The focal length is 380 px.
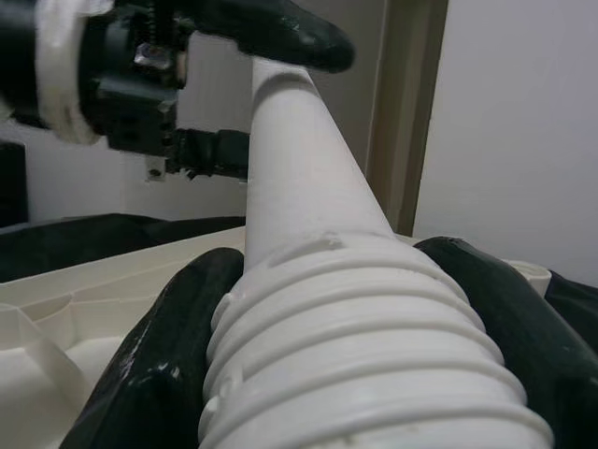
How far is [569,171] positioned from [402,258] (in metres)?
0.519

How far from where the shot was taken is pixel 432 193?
0.575 metres

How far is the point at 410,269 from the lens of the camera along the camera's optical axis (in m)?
0.062

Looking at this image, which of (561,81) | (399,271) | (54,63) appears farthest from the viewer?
(561,81)

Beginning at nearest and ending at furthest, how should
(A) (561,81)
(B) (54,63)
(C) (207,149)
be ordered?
(B) (54,63)
(C) (207,149)
(A) (561,81)

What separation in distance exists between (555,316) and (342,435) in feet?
0.134

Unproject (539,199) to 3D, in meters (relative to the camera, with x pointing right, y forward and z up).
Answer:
(0.311, 0.487, 0.026)

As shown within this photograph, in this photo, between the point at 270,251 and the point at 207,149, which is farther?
the point at 207,149

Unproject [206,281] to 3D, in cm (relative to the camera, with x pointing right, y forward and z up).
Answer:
(-1.8, 7.3, -1.2)

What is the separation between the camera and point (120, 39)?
0.134 metres

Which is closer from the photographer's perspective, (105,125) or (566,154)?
(105,125)

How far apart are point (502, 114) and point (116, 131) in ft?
1.669

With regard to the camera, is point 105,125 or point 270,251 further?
point 105,125

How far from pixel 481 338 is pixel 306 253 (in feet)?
0.102

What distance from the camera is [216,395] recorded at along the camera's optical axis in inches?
2.28

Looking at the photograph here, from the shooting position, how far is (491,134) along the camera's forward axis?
0.519m

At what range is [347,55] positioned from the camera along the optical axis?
142mm

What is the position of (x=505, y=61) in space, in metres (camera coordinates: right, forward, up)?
(0.273, 0.500, 0.210)

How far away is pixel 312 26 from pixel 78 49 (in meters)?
0.082

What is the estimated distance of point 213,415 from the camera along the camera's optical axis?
0.187 ft

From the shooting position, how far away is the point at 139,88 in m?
0.138

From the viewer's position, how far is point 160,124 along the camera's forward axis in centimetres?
14.9
